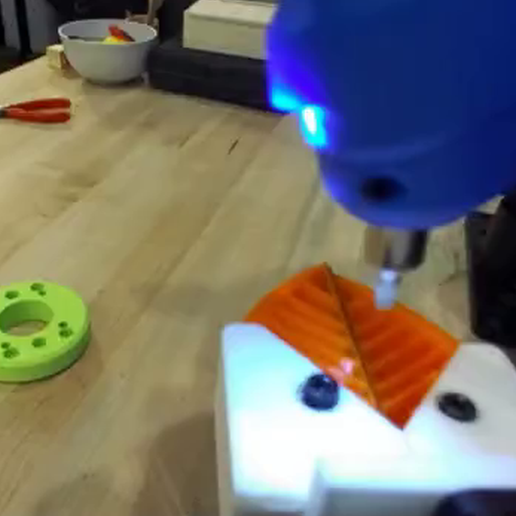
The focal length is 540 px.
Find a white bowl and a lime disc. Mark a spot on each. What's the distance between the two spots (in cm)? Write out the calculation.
White bowl: at (107, 49), depth ~ 79.1 cm
Lime disc: at (24, 329), depth ~ 39.5 cm
Gap across the image ~ 35.8 cm
Depth gap = 79.1 - 39.5 = 39.6 cm
Distance = sqrt(gap across the image**2 + depth gap**2) = sqrt(35.8**2 + 39.6**2) = 53.4 cm
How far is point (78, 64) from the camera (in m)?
0.826
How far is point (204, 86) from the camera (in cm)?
81.4
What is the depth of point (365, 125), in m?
0.078
